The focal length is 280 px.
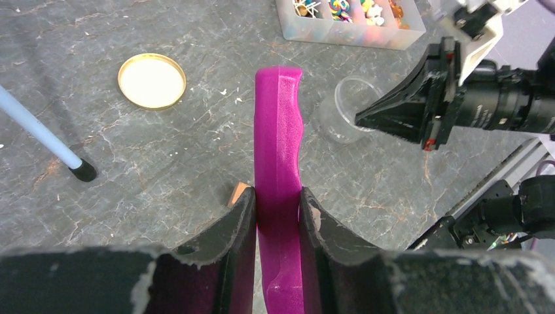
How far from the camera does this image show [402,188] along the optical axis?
1.590 ft

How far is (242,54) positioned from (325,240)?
43.3 cm

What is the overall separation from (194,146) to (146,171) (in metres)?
0.068

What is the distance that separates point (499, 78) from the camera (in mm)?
260

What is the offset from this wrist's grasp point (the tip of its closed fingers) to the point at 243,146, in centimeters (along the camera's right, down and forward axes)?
(-5.3, -3.6, 26.2)

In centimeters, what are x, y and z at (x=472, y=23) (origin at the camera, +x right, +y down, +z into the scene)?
(14.7, -10.3, 21.5)

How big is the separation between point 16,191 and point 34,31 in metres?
0.211

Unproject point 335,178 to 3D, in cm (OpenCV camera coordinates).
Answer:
(8.4, 3.2, 44.6)

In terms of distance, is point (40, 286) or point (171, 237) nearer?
point (40, 286)

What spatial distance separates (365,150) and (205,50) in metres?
0.308

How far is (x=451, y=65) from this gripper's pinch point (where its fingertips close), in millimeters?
215

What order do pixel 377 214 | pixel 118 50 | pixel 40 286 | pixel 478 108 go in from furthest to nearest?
pixel 377 214
pixel 118 50
pixel 478 108
pixel 40 286

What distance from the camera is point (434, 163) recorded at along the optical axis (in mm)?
529

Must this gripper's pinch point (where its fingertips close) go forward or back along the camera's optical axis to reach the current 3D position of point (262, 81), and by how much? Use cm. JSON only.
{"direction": "back", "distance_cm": 2.3}

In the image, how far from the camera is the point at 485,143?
0.600 meters

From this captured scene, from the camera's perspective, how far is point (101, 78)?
14.68 inches

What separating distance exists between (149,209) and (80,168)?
8.6 cm

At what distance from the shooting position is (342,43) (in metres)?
0.540

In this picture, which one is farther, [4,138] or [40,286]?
[4,138]

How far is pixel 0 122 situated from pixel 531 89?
0.547 metres

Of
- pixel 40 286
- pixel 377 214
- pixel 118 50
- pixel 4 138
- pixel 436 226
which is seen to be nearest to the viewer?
pixel 40 286

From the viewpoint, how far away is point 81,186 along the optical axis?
32.6 centimetres

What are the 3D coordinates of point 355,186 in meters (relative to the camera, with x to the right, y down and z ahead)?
(0.118, 0.046, 0.453)

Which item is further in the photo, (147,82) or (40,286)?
(147,82)

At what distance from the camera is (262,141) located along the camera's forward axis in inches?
5.10

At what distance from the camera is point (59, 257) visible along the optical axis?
33 mm

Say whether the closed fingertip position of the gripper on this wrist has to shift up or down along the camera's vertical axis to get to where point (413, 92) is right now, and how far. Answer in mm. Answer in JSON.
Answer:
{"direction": "up", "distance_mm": 84}
